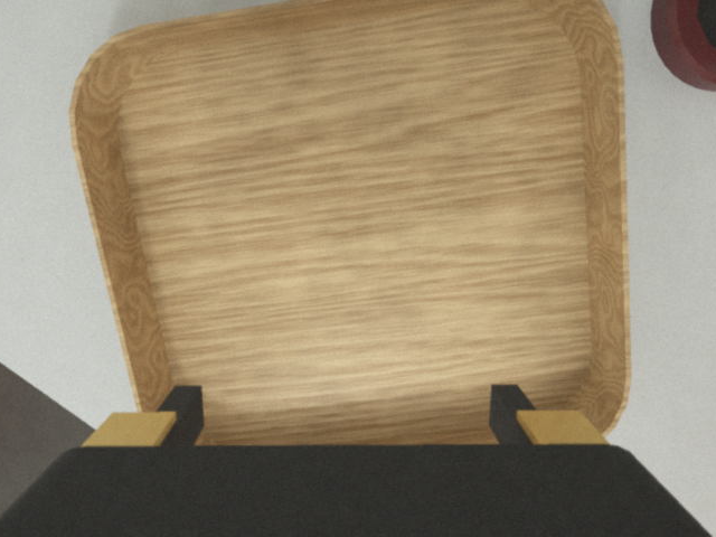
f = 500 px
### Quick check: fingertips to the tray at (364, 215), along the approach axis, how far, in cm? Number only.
15

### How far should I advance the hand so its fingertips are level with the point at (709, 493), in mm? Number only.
137

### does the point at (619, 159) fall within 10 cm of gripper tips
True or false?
False

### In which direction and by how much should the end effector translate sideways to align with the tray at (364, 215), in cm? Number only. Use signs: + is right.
+1

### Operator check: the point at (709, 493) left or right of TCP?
right

